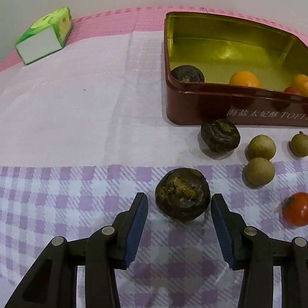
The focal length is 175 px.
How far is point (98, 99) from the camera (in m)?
0.174
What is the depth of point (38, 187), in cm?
12.6
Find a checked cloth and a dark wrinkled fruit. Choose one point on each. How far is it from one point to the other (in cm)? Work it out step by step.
Checked cloth: at (35, 201), depth ≈ 12.0 cm
Dark wrinkled fruit: at (182, 195), depth ≈ 11.1 cm
Difference across the image ≈ 13.9 cm
Depth difference = 12.0 - 11.1 = 0.9 cm
Total distance = sqrt(difference across the image^2 + depth difference^2) = sqrt(13.9^2 + 0.9^2) = 13.9 cm
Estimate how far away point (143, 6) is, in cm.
31.1
